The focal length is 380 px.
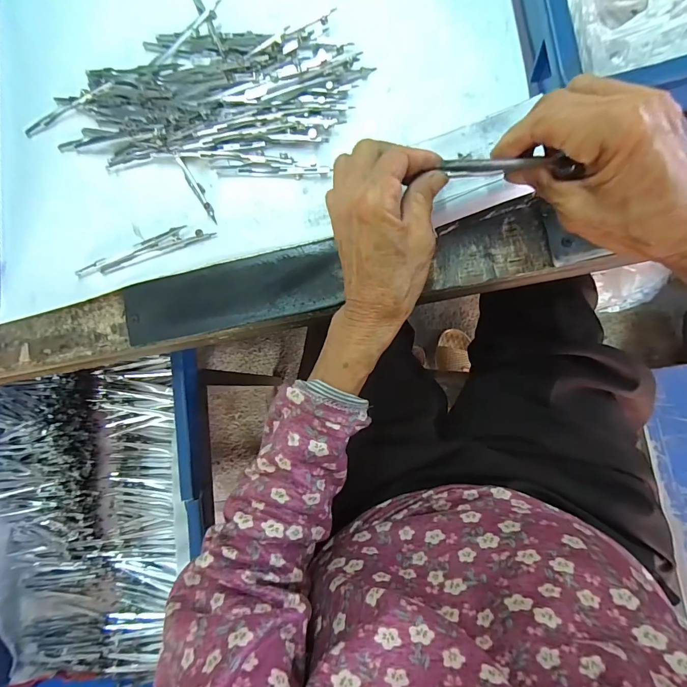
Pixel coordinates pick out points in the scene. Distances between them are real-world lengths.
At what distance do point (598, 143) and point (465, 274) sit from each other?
139 millimetres

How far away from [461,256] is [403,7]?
244 mm

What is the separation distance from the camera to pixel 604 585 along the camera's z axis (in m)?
0.229

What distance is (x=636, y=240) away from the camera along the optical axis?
0.196m

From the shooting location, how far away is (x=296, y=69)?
33.0 cm

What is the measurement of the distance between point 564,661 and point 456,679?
57 mm

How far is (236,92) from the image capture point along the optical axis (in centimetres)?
33.3

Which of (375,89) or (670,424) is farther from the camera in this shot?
(670,424)

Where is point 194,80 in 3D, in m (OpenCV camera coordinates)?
(-0.135, -0.238, 0.345)

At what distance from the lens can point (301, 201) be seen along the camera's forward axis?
1.098ft

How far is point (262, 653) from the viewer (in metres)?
0.207

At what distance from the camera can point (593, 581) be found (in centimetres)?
23.2

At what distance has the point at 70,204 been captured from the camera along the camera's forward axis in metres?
0.355

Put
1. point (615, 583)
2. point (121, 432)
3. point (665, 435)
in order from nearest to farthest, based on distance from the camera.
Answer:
point (615, 583)
point (121, 432)
point (665, 435)

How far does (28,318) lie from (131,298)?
10.5 centimetres

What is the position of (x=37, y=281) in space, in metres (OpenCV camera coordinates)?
(-0.280, -0.057, 0.349)

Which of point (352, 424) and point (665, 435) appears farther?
point (665, 435)

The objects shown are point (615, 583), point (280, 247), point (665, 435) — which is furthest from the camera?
point (665, 435)

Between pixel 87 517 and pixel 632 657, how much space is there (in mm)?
566

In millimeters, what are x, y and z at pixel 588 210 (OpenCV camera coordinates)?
(130, -71, 203)

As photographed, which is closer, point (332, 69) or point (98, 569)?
point (332, 69)

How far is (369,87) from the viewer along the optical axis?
0.341 m

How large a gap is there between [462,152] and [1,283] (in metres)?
0.423
